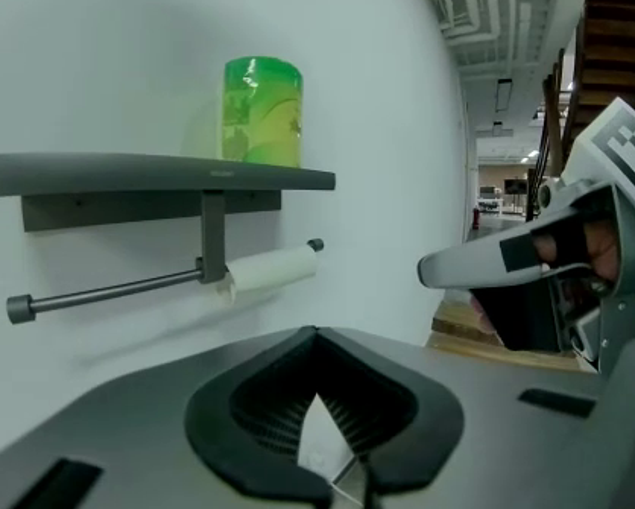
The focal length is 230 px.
real distance the spot at pixel <222, 256> to the spot at pixel <336, 227> (cm): 28
estimated depth of the spot at pixel <304, 211> (cm): 35
the spot at pixel <394, 281> depth from viewpoint (cm): 73
measured distance the spot at pixel <157, 72> to the spot at pixel <198, 41> (cm): 6
depth at the spot at pixel <198, 41> (cm): 17
the spot at pixel <394, 281> → the spot at pixel <304, 211> length (cm): 49
